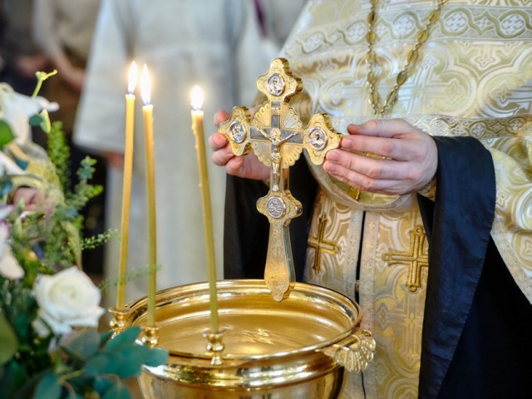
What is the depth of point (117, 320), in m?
1.92
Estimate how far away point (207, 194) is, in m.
1.82
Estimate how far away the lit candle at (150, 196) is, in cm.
183.0
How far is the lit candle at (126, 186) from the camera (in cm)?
186.5
